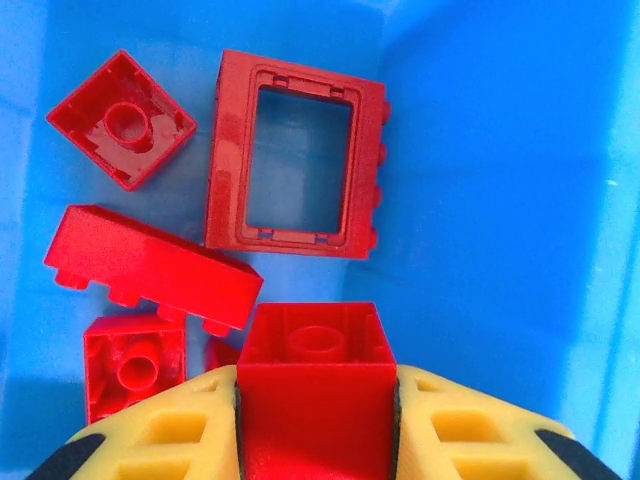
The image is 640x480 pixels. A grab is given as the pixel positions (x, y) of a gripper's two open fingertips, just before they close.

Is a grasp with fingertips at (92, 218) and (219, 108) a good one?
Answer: No

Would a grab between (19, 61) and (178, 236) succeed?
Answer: No

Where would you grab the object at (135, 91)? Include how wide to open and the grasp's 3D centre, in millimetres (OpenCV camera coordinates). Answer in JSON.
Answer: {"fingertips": [[31, 155], [173, 50]], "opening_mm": 60, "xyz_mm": [-73, -48, 135]}

